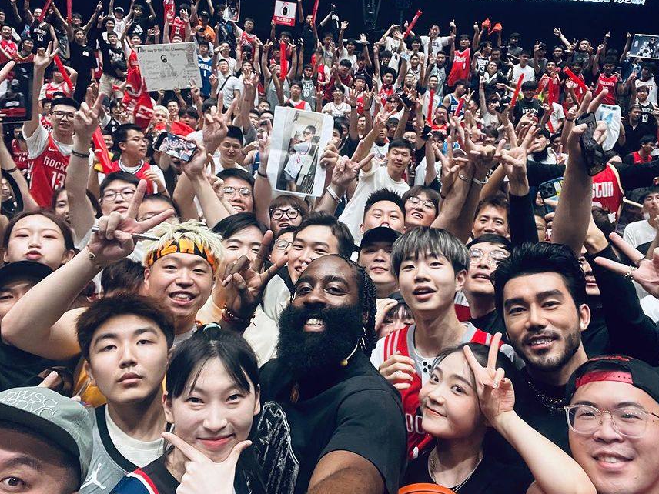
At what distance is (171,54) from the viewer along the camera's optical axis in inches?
336

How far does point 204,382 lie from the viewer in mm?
2594

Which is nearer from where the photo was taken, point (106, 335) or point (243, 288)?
point (106, 335)

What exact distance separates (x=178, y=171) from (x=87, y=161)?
2249 millimetres

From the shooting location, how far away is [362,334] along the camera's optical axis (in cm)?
337

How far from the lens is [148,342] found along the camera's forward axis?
118 inches

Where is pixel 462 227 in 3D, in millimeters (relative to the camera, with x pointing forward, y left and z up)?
(5067, -1067, 158)

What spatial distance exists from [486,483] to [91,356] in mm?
1884

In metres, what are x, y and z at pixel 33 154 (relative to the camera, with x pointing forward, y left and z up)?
(6.86, 3.14, 0.98)

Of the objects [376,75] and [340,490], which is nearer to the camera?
[340,490]

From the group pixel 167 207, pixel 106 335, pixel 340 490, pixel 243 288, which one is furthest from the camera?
pixel 167 207

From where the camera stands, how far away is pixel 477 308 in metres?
4.34

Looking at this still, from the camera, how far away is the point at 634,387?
2542 millimetres

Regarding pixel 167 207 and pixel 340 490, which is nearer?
pixel 340 490

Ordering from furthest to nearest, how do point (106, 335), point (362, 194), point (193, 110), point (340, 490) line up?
point (193, 110)
point (362, 194)
point (106, 335)
point (340, 490)

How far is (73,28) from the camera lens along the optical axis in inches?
715

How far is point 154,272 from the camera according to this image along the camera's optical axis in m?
3.92

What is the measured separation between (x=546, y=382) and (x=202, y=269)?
211 cm

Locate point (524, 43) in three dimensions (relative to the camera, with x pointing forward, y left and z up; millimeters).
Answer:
(22107, -6885, 7182)

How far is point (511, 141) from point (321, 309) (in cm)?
296

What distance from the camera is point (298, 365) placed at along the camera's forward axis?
310 centimetres

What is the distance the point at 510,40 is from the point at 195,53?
48.8 feet

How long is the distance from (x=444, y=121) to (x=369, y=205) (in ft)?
23.2
